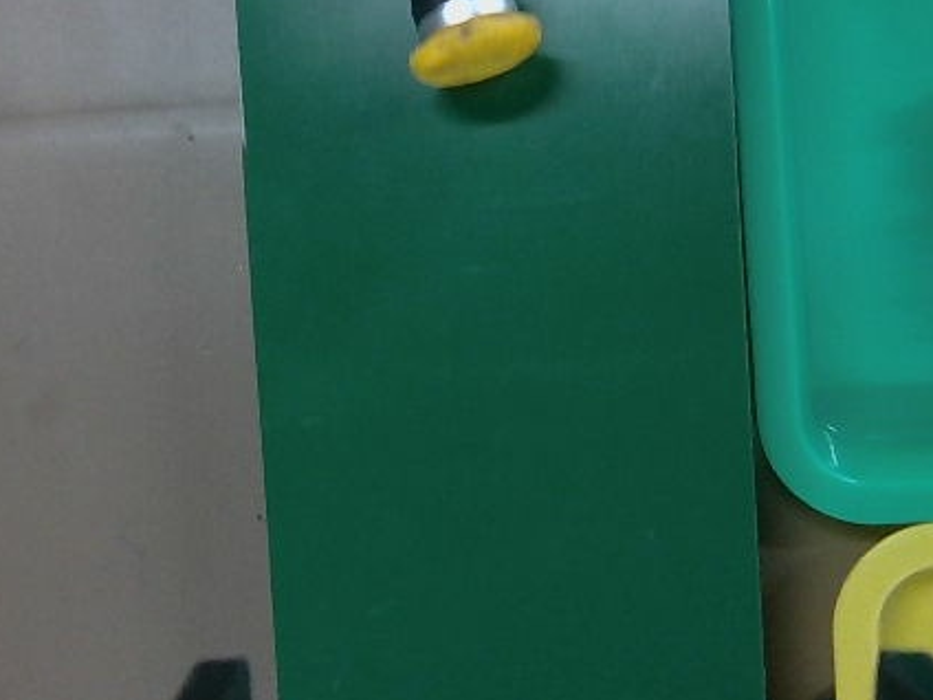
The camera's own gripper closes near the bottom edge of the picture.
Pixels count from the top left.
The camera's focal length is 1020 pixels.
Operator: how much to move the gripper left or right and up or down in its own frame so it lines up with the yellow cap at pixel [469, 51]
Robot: Left by 0.6 in; up by 4.7 in.
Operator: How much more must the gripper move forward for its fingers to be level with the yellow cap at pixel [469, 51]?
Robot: 5.3 in.
